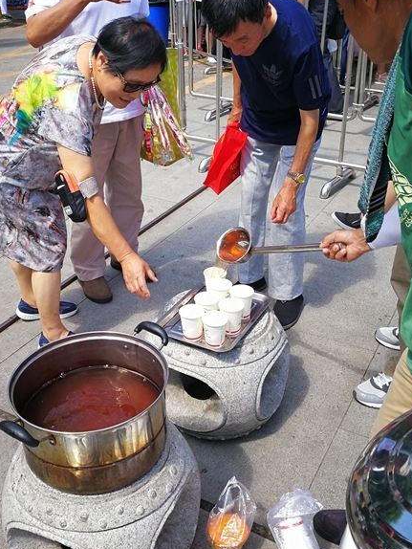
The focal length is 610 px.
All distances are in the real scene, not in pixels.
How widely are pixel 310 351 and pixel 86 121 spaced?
1709 mm

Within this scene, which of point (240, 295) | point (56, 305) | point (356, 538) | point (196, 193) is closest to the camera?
point (356, 538)

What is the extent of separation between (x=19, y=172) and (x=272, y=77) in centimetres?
129

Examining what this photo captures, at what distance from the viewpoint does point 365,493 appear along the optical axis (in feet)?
4.05

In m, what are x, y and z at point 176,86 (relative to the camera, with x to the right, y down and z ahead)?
(-0.23, -1.47, 4.70)

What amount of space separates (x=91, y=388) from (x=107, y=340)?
180 millimetres

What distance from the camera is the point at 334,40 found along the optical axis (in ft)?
20.6

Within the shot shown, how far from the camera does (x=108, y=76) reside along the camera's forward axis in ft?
7.90

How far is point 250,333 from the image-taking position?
8.63 ft

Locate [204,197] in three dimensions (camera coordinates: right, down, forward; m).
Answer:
(-0.02, -0.65, 5.14)

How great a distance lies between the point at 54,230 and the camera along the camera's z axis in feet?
9.71

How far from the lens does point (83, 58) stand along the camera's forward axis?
99.5 inches

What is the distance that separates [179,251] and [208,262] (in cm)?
28

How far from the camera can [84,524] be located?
184 centimetres

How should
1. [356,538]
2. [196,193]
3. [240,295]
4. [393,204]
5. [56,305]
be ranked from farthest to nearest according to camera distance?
1. [196,193]
2. [56,305]
3. [240,295]
4. [393,204]
5. [356,538]

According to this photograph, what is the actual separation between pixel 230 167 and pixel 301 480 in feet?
5.61

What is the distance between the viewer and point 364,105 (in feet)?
23.0

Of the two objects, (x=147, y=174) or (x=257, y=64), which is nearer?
(x=257, y=64)

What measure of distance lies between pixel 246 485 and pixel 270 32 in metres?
2.00

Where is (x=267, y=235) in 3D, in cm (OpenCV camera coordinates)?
(44, -28, 442)

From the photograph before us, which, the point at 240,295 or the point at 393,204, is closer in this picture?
the point at 393,204

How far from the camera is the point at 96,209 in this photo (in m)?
2.47

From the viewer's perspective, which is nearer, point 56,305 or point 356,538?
point 356,538
